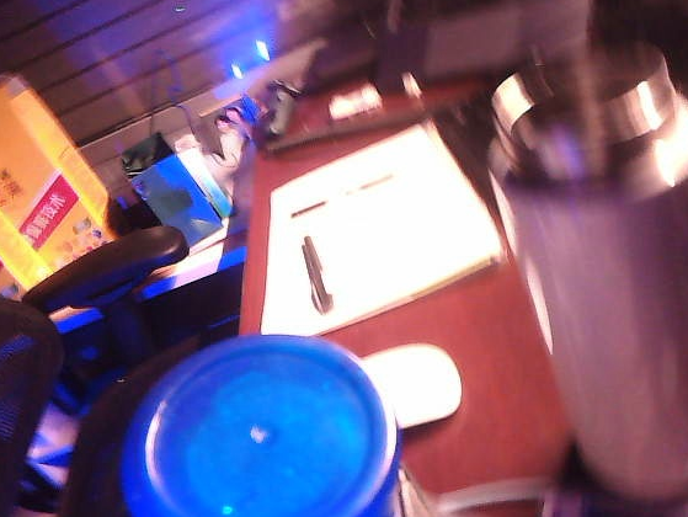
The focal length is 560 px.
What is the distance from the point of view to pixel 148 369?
105.2cm

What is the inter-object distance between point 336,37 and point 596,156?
117.3cm

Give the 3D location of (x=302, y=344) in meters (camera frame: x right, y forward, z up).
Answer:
(-0.006, 0.086, -0.013)

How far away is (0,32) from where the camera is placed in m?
1.202

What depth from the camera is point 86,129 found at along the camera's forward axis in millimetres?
1334

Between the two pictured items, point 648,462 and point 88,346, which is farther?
point 88,346

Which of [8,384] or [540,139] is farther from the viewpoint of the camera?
[8,384]

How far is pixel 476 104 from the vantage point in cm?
66.3

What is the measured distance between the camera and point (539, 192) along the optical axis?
0.189m

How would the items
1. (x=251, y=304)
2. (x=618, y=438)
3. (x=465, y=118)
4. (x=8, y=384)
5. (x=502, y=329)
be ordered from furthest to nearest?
(x=8, y=384) > (x=465, y=118) > (x=251, y=304) > (x=502, y=329) > (x=618, y=438)

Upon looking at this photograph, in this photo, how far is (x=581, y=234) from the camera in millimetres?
191

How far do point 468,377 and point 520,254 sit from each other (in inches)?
6.35

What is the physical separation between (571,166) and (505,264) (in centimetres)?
26.7

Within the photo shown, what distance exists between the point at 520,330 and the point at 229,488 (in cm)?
33.7

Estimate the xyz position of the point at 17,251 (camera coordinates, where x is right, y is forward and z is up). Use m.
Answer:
(-0.625, 1.069, 0.013)

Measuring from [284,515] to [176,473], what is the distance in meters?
0.015

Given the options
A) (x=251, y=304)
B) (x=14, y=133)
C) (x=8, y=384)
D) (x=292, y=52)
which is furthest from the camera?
(x=292, y=52)

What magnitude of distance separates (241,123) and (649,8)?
0.944m

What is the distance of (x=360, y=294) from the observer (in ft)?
1.554

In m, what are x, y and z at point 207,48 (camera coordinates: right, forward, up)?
(-0.305, 1.244, 0.468)

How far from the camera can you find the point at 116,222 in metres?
1.168

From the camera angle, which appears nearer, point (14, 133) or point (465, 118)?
point (465, 118)

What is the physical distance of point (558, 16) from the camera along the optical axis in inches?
28.21
